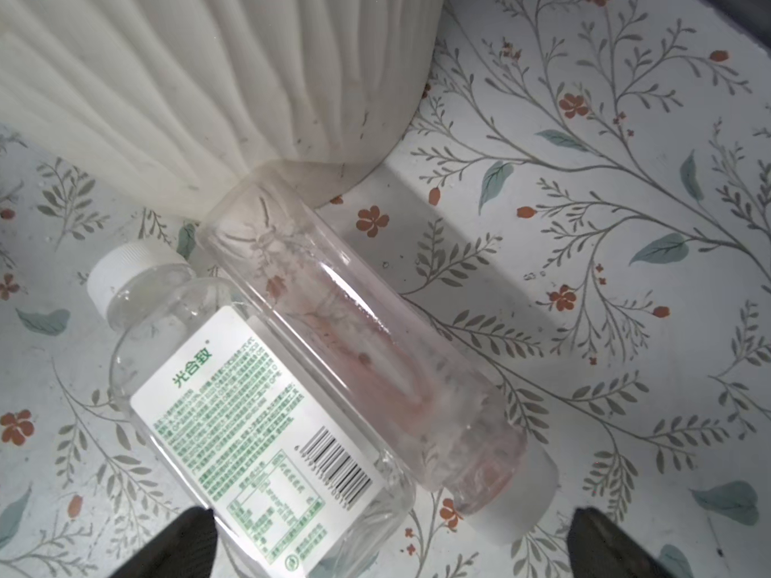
Is the bottle at x=305, y=487 within a radius of 1 inch around the gripper fingertips?
Answer: No.
